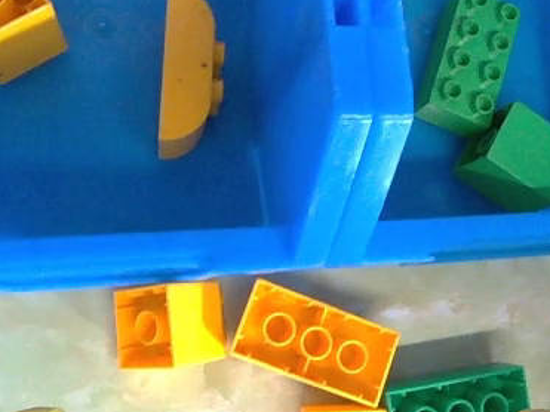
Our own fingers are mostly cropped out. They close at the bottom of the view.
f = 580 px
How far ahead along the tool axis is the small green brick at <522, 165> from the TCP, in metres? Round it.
about 0.16 m

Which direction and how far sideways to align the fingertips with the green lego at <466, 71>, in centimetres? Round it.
8 cm to the right

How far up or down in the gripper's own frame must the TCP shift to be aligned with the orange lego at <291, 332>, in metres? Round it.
0.08 m down

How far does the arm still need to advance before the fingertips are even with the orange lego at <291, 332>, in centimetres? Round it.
about 11 cm

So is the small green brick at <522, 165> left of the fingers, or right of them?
right

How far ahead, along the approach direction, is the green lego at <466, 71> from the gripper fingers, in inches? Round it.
about 8 in

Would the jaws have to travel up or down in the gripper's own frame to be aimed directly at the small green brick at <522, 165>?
down

